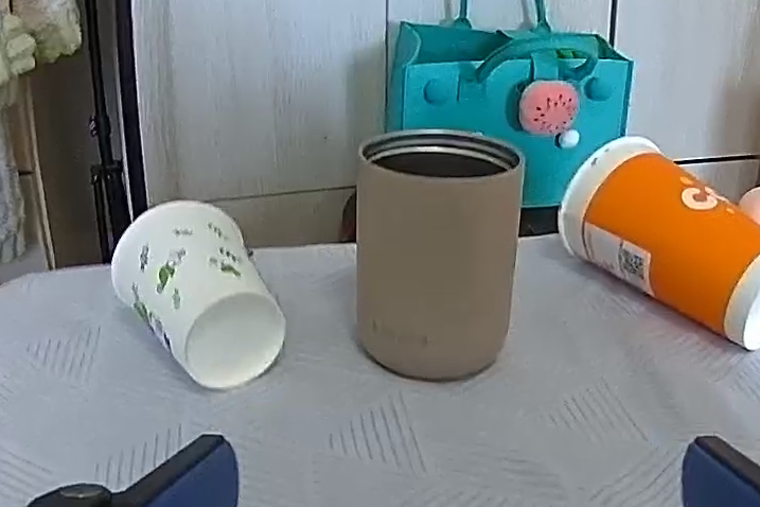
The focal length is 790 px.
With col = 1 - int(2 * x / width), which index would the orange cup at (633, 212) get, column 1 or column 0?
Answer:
Column 0.
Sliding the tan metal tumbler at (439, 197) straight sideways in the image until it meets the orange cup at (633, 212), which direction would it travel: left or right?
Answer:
Right.
